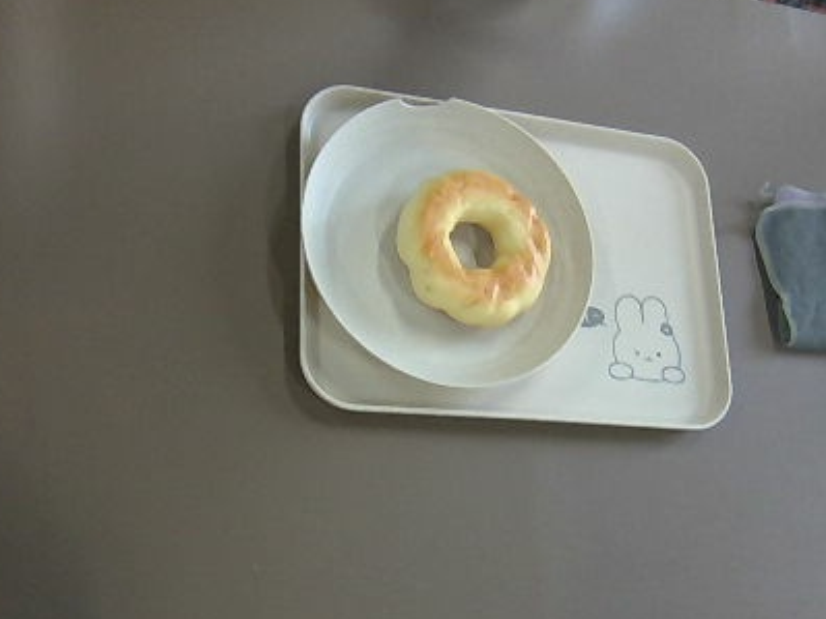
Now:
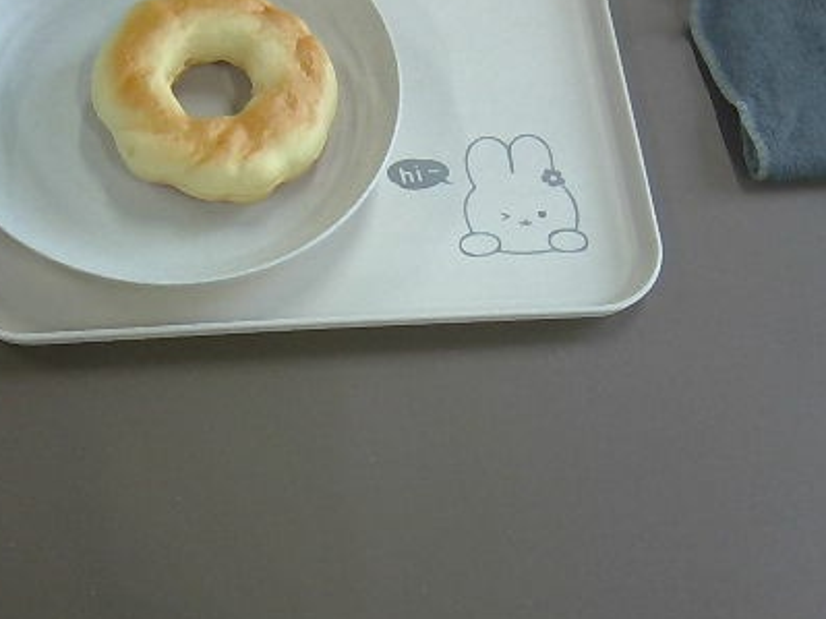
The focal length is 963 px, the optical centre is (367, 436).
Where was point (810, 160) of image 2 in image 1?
[820, 340]
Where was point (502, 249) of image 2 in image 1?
[633, 376]
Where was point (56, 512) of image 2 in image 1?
[362, 525]
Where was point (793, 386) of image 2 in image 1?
[793, 489]
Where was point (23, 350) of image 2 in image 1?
[340, 411]
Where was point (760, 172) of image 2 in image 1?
[789, 342]
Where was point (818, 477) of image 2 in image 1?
[802, 549]
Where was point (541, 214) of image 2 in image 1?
[658, 354]
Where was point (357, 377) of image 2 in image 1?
[543, 454]
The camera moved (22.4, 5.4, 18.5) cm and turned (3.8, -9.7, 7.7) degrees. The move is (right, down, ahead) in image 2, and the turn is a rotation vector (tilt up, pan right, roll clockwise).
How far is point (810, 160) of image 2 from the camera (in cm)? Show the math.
Match in image 1: (820, 340)
Lens distortion: small
With the camera's turn undone = (820, 340) rotated by (-3.8, 9.7, -7.7) degrees = (1019, 321)
Disparity in x = 1019 − 810 = 209 px
Pixels from centre = 1019 − 367 = 652 px
Depth = (focal length × move right − pixels from centre × move ahead) ÷ disparity = (963 × 22.4 − 652 × 18.5) ÷ 209 = (21571.2 − 12062) ÷ 209 = 9509.2 ÷ 209 = 45.5 cm
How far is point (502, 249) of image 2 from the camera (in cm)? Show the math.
Match in image 1: (633, 376)
Lens distortion: small
With the camera's turn undone = (633, 376) rotated by (-3.8, 9.7, -7.7) degrees = (810, 390)
Disparity in x = 810 − 502 = 308 px
Pixels from centre = 810 − 367 = 443 px
Depth = (focal length × move right − pixels from centre × move ahead) ÷ disparity = (963 × 22.4 − 443 × 18.5) ÷ 308 = (21571.2 − 8195.5) ÷ 308 = 13375.7 ÷ 308 = 43.4 cm
